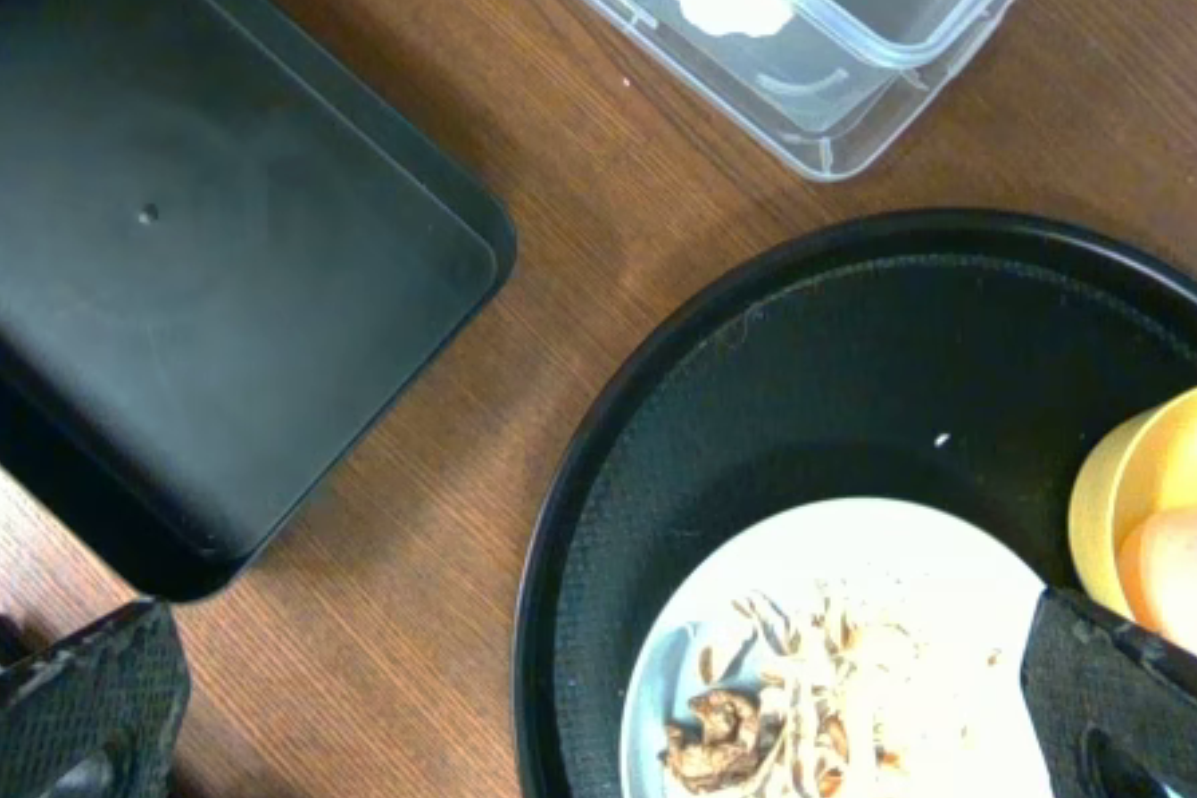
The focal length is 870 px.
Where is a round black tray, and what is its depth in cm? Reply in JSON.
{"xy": [917, 357], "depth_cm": 36.5}
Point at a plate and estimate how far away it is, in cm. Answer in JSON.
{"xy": [887, 547], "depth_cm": 34.5}
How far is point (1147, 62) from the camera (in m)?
0.395
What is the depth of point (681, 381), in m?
0.356
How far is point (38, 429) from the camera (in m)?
0.334
